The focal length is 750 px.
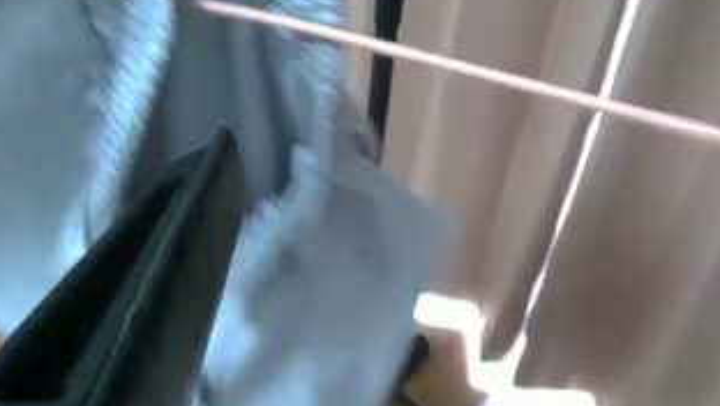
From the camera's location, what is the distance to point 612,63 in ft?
2.77

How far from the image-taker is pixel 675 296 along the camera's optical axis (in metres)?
0.96

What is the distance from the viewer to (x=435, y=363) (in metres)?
1.32

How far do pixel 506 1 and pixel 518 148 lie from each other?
214 millimetres

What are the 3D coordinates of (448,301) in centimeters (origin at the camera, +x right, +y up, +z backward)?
(16.4, -17.6, -134.0)

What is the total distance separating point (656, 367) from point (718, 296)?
19.6 centimetres

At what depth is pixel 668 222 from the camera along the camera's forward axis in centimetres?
90.9

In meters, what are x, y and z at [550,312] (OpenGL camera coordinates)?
(0.305, -0.175, -1.167)

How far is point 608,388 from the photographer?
45.67 inches

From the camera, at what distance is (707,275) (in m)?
0.90

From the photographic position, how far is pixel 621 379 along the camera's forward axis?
3.694ft

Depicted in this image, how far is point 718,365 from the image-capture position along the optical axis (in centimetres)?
96.5

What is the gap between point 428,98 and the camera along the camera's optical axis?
42.48 inches

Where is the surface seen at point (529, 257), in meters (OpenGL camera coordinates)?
(0.260, -0.083, -1.118)
